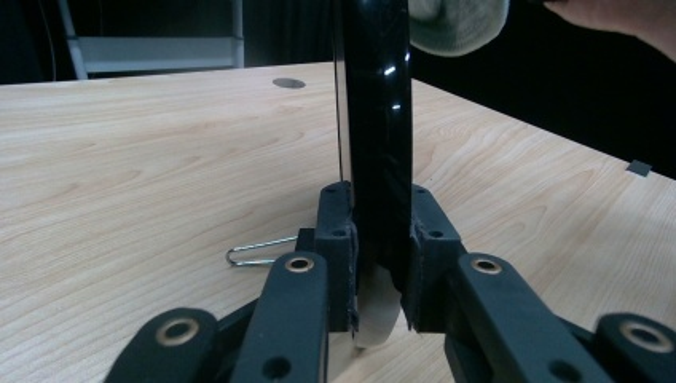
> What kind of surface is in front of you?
A light wood-grain tabletop
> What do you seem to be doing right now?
I seem to be gripping a glossy black object between my jaws above a table.
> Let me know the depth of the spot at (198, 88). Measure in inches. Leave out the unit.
17.7
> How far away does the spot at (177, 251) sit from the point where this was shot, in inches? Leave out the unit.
8.4
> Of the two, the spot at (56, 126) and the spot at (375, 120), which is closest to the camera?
spot at (375, 120)
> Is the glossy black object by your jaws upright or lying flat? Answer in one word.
Upright
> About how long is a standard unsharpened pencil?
A standard unsharpened pencil is about 19 centimetres long.
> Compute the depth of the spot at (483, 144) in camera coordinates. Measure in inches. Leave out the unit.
17.0
